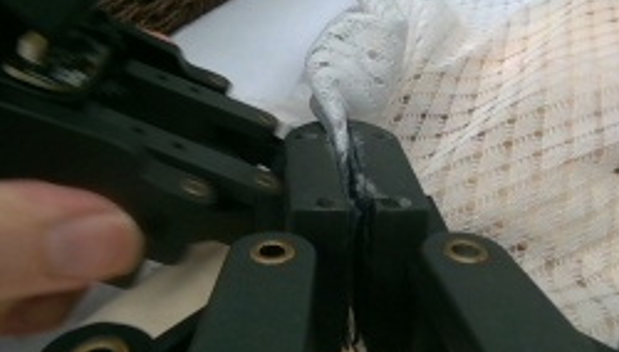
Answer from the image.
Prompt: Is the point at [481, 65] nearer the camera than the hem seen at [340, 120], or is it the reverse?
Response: The hem seen at [340, 120].

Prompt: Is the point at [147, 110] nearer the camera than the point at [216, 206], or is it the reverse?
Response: the point at [216, 206]

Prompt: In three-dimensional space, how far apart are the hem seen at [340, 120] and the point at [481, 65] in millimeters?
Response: Somewhere around 73 millimeters.

